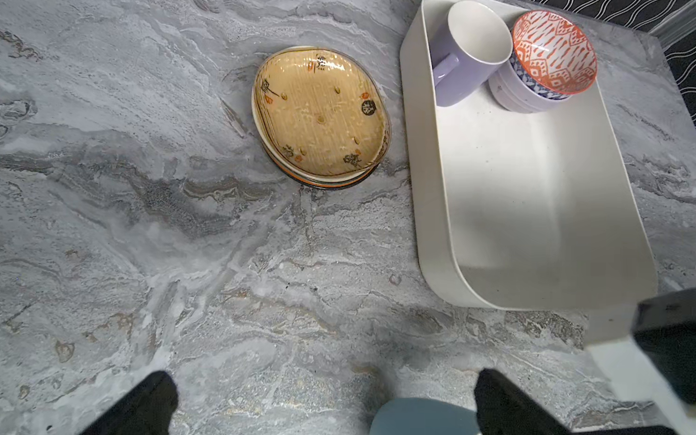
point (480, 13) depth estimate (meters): 0.39
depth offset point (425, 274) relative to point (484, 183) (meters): -0.09
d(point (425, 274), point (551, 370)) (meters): 0.19
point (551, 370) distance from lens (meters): 0.38
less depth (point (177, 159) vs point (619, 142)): point (177, 159)
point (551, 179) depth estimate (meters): 0.47
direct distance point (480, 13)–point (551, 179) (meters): 0.23
